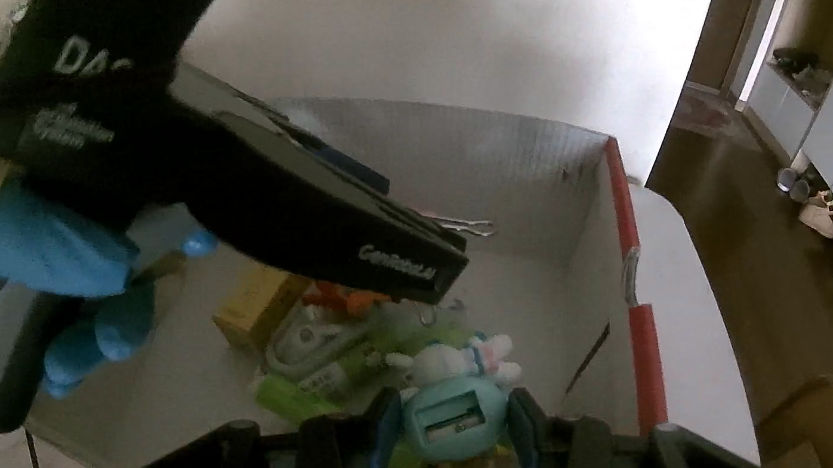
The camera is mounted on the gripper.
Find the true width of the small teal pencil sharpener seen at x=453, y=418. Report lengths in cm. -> 3.1cm
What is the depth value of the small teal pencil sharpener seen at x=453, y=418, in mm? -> 132mm
